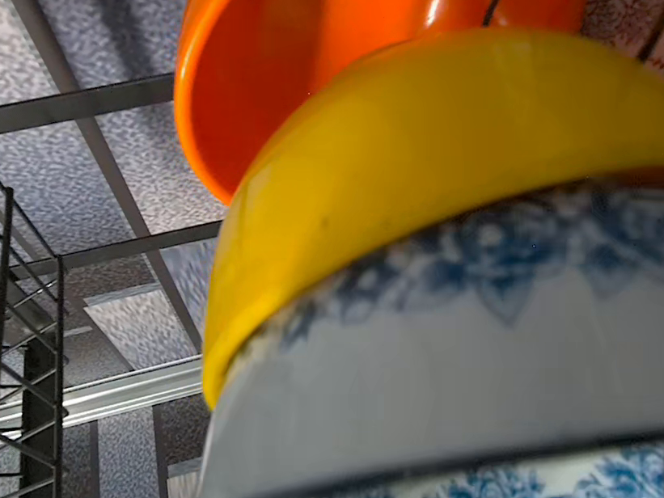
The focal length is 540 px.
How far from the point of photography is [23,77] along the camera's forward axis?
31.6cm

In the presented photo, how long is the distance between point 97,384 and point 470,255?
0.733 meters

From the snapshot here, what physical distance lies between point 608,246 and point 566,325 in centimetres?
1.2

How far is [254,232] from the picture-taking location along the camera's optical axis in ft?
0.286

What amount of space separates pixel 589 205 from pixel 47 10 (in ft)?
1.025

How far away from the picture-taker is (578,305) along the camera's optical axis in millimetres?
59

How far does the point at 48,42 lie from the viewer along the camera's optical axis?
302 mm

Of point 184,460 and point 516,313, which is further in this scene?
point 184,460

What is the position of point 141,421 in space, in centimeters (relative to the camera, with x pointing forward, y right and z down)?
(70.8, -25.6, 21.4)

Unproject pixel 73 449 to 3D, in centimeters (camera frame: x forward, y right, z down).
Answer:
(69.0, -34.0, 24.5)

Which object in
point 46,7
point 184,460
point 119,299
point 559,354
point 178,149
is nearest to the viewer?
point 559,354

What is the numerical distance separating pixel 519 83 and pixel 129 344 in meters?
0.641

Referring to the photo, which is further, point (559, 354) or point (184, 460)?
point (184, 460)

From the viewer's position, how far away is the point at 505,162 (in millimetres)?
72

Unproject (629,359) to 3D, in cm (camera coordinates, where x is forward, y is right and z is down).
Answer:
(5.4, 2.8, 1.0)

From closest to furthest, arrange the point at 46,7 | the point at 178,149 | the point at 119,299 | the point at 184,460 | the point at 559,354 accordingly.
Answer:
the point at 559,354 → the point at 46,7 → the point at 178,149 → the point at 119,299 → the point at 184,460

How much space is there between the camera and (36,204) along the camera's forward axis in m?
0.410

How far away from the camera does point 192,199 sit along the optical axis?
457 mm

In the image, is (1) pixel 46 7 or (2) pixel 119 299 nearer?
(1) pixel 46 7

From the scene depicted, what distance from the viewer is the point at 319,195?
0.264 ft

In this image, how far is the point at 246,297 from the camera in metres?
0.082

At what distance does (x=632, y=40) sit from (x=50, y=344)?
0.306 meters

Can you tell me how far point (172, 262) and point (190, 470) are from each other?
29.5cm
